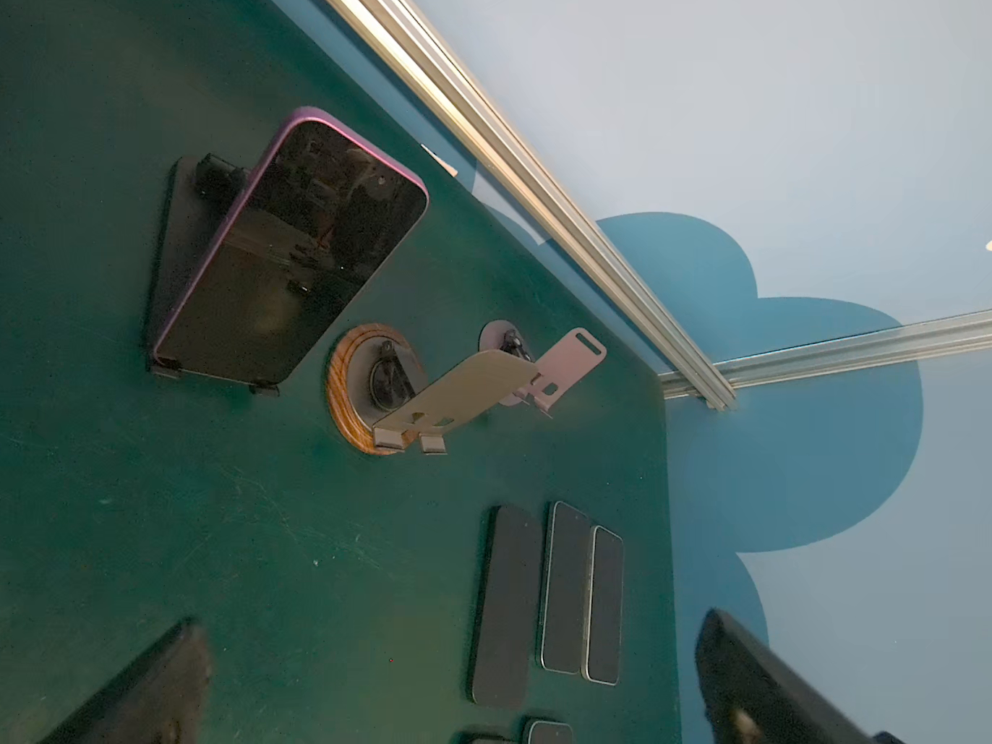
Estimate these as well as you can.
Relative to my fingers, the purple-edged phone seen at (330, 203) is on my left.
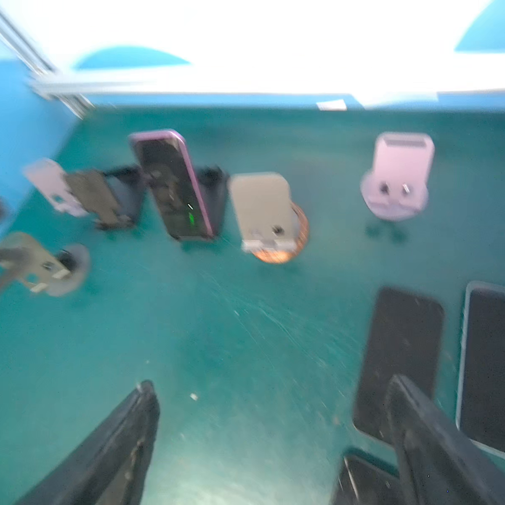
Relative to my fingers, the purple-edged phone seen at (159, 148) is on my left.
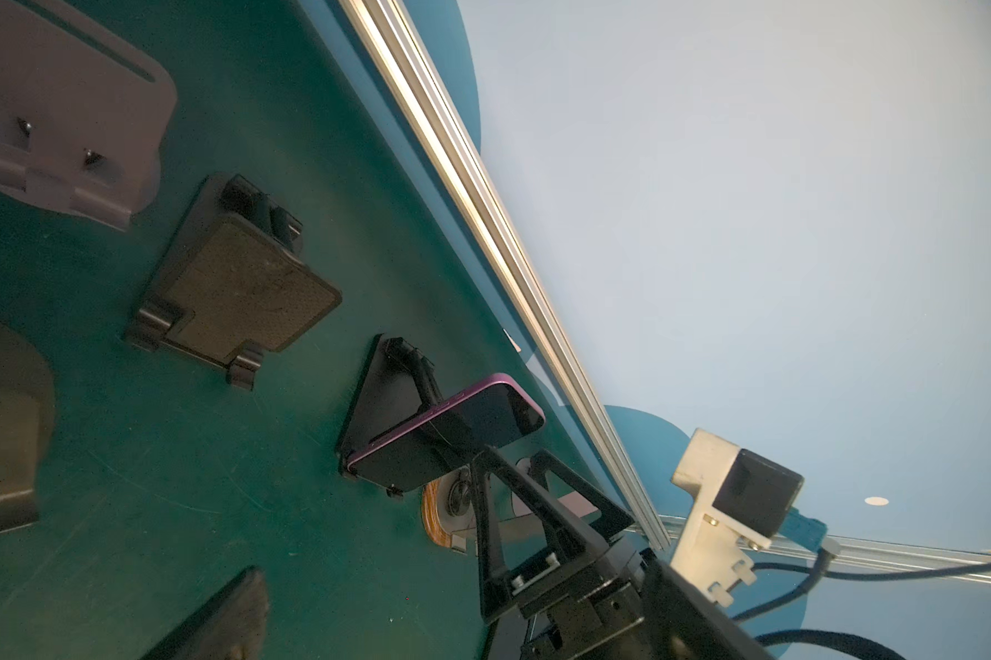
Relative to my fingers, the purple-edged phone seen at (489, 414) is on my right.
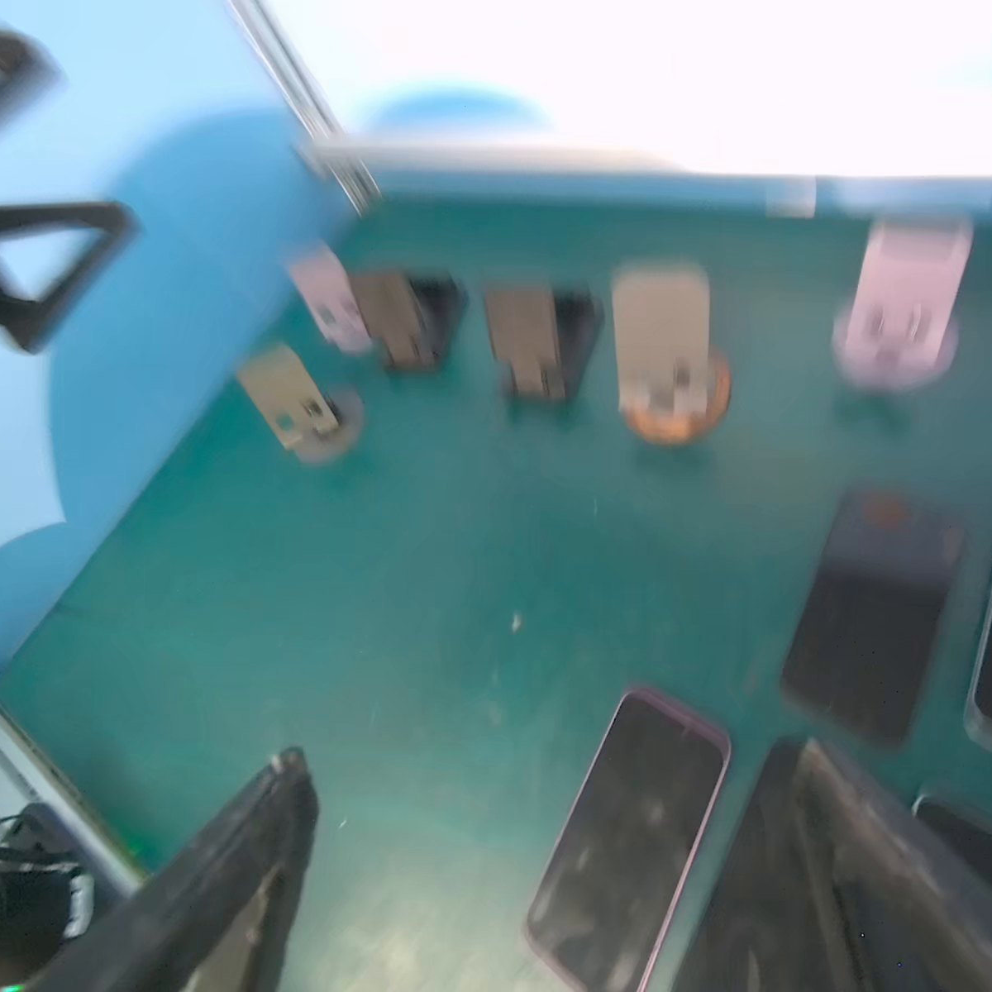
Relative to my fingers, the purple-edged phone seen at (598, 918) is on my right.
